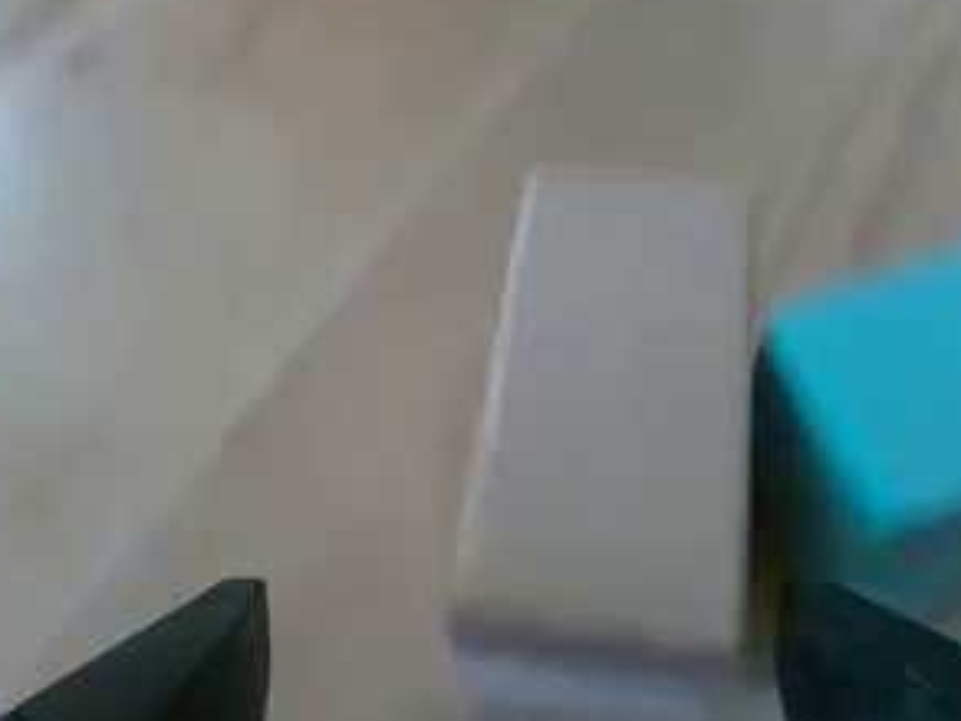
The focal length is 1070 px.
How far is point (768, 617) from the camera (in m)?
0.136
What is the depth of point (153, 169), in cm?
18.6
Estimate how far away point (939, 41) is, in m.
0.189
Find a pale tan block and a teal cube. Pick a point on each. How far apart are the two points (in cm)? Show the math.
Pale tan block: pixel (613, 439), depth ≈ 11.7 cm
Teal cube: pixel (933, 419), depth ≈ 11.5 cm
Difference in the image plane ≈ 3.4 cm
Depth difference = 11.7 − 11.5 = 0.2 cm
Straight-line distance = √(difference in the image plane² + depth difference²) = √(3.4² + 0.2²) = 3.4 cm
